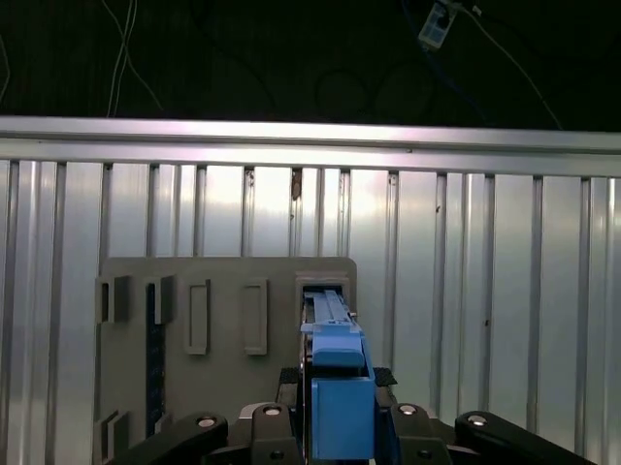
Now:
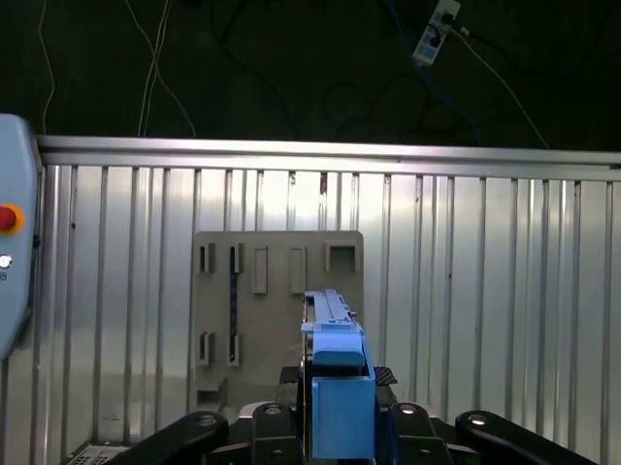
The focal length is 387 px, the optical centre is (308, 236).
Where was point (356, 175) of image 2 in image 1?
[346, 172]
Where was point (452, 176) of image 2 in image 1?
[492, 174]
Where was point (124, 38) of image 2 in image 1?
[90, 19]
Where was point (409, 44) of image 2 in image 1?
[415, 24]
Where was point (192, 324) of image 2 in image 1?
[99, 396]
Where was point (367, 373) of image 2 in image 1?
on the gripper
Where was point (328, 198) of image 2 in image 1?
[304, 205]
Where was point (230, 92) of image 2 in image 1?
[210, 80]
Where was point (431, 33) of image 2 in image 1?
[438, 12]
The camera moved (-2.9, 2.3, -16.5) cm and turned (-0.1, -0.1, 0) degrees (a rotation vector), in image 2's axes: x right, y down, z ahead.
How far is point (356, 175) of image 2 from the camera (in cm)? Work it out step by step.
Same point in image 1: (346, 172)
Lens distortion: small
Corrected for the turn = (346, 172) rotated by (0.1, 0.1, 0) degrees = (347, 171)
Disparity in x = 347 - 356 = -9 px, too small to triangulate
Depth by eye ≈ 49.0 cm
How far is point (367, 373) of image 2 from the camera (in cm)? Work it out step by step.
Same point in image 1: it moves with the camera, so can't triangulate
Depth by eye ≈ 13.1 cm
